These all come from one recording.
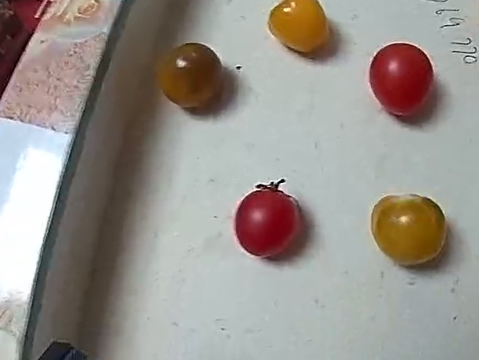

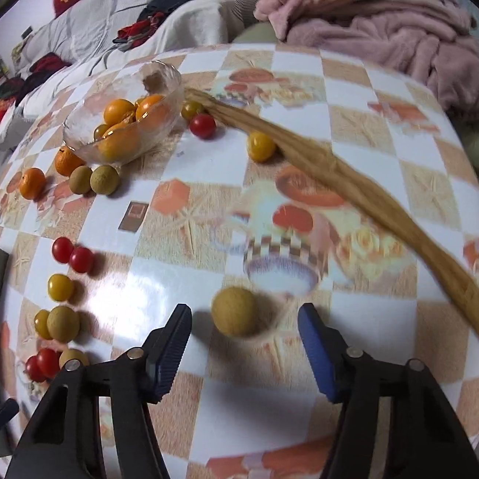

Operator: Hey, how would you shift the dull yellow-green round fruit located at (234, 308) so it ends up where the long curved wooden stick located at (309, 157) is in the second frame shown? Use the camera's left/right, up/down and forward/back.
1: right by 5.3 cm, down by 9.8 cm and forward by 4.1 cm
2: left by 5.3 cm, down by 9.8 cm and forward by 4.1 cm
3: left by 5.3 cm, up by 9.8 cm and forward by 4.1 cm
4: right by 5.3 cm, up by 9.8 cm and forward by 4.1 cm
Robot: 4
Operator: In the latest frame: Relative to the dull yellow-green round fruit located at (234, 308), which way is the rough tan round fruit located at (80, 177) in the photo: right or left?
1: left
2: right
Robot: 1
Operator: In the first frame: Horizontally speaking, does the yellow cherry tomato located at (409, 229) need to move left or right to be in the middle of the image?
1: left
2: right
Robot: 1
